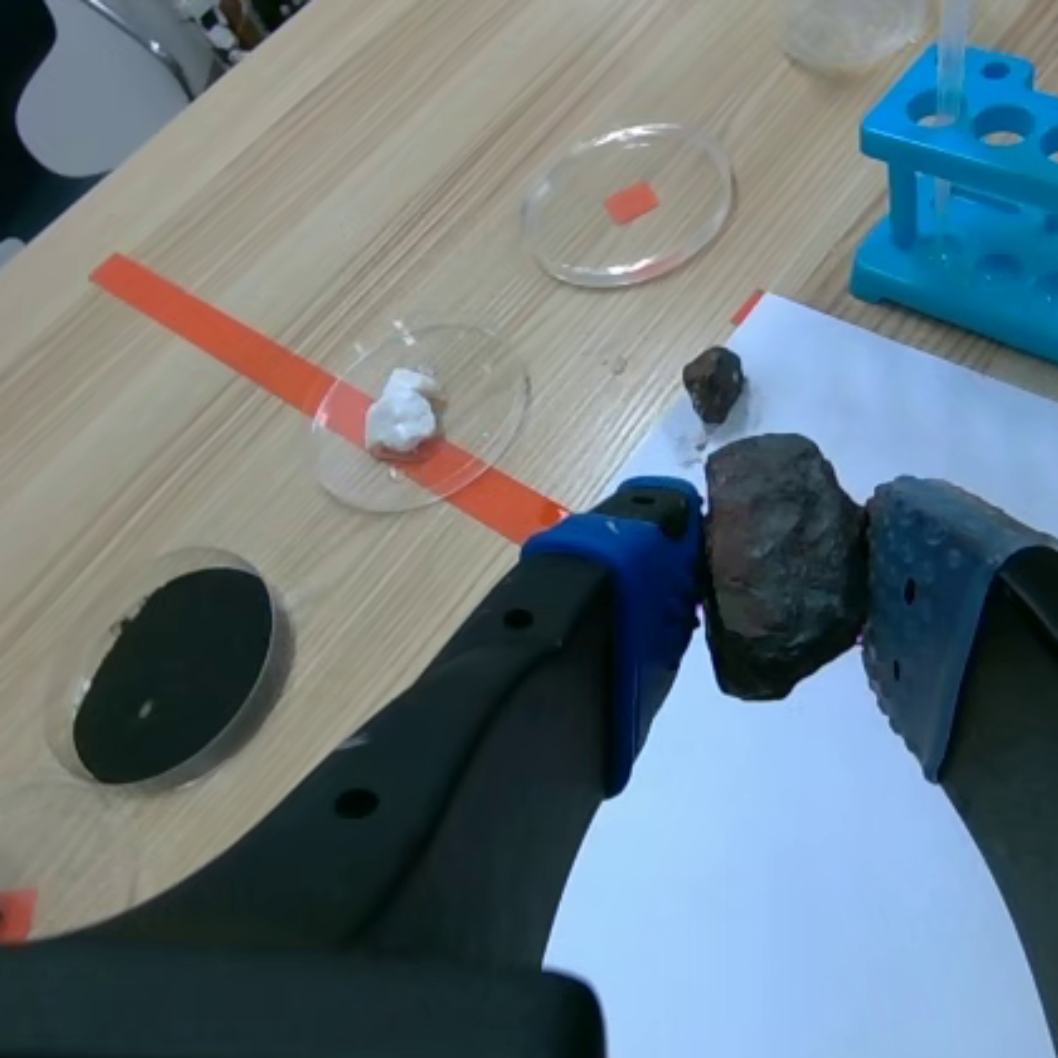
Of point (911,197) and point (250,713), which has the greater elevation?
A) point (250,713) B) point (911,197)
B
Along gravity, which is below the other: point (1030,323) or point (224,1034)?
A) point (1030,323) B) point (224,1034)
A
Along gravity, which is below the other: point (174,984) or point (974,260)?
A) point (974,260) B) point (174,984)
A
